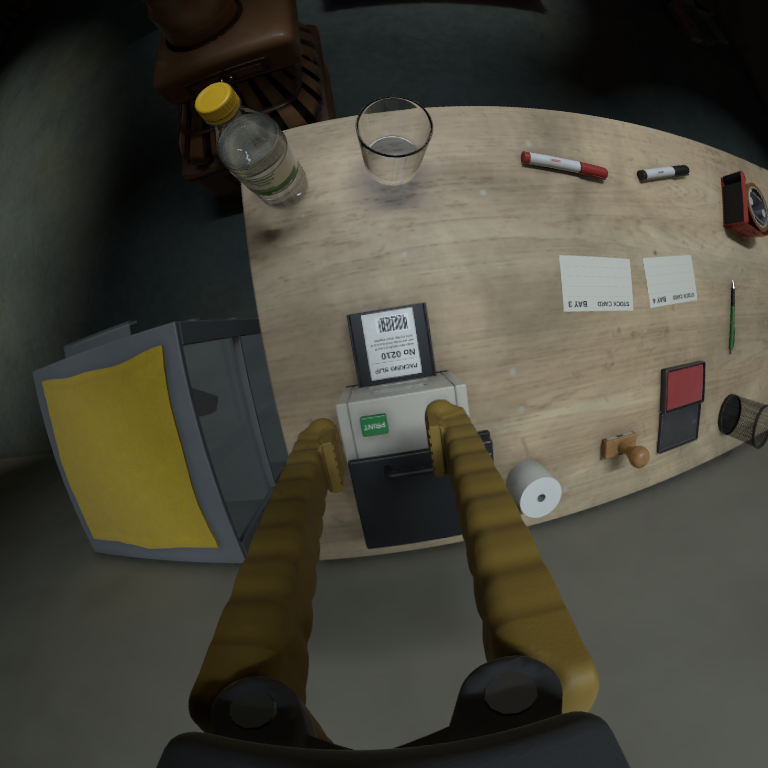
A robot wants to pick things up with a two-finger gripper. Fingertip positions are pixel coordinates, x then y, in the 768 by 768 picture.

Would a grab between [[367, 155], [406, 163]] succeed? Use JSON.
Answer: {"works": false, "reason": "too_narrow"}

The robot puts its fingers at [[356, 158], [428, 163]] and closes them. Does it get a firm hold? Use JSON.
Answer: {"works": true}

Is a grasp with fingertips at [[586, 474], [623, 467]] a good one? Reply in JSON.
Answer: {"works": false, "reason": "finger_hits_object"}

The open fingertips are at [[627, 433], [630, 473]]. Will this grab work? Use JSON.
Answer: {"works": true}

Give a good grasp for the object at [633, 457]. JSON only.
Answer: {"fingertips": [[621, 458], [641, 443]]}

